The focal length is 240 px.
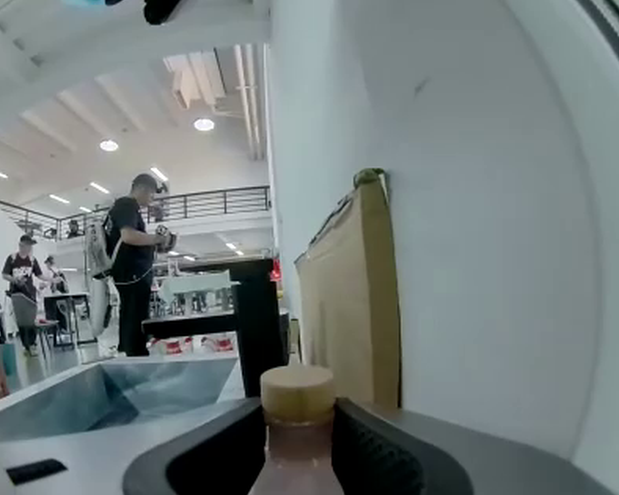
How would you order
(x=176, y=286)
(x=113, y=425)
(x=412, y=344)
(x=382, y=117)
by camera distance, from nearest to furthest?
(x=412, y=344) < (x=382, y=117) < (x=113, y=425) < (x=176, y=286)

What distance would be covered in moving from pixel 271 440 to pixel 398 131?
16.0 cm

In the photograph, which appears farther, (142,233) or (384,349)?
(142,233)

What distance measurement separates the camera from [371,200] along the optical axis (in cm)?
12.4

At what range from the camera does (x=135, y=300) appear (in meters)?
1.40

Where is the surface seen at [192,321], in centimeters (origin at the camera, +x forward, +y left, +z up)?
(22.4, 12.3, -7.4)

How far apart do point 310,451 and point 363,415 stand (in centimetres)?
3.4

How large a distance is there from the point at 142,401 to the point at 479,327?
24.17 inches

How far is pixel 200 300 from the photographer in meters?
1.47

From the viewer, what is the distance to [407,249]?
10.8 centimetres

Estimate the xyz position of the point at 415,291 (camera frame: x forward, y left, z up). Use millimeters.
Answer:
(101, -48, -19)

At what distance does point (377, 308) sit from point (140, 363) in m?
0.53

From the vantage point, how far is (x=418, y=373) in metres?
0.09

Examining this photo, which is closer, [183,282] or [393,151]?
[393,151]

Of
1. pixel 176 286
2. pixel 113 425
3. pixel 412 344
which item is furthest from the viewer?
pixel 176 286

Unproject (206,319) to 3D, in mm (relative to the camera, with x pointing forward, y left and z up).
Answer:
(230, 109, -74)

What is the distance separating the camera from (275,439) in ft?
0.27

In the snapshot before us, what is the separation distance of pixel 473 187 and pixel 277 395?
0.347ft

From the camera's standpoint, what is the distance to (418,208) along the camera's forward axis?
99mm

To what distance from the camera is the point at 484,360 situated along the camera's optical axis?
0.06m

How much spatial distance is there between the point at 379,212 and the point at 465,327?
0.234 ft

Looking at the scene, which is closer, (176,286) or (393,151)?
(393,151)

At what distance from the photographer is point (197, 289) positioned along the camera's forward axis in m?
1.36
